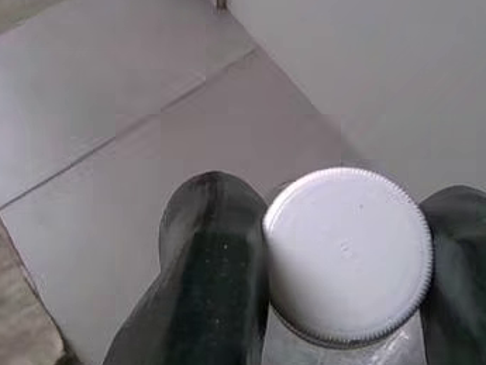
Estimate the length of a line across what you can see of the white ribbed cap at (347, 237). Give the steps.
Real size ≈ 2.7 cm
Edge pixels: (339, 167), (360, 342)
Size in the image = √((360 - 339)² + (342 - 167)²) = 176 px
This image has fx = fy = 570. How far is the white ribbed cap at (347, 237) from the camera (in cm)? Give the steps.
Distance from the camera = focal length × real size / size in the image = 570 × 2.7 / 176 = 8.7 cm
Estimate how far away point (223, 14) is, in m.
0.92
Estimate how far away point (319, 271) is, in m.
0.09
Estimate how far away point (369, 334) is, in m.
0.08
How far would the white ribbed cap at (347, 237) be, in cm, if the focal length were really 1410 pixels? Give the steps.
Distance from the camera = focal length × real size / size in the image = 1410 × 2.7 / 176 = 21.6 cm
